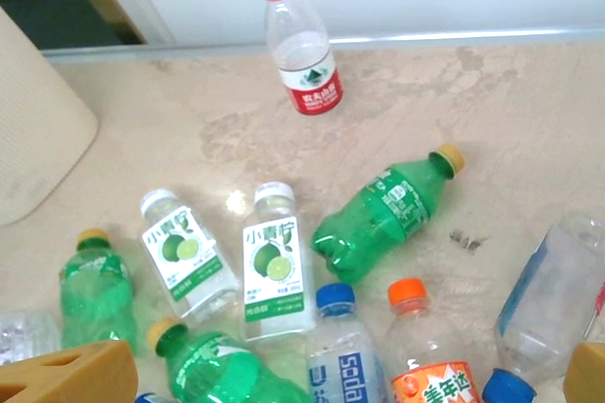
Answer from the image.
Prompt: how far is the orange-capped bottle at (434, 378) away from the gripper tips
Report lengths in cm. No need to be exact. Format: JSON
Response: {"estimate_cm": 21}

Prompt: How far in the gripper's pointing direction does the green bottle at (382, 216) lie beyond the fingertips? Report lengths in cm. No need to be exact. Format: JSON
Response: {"estimate_cm": 25}

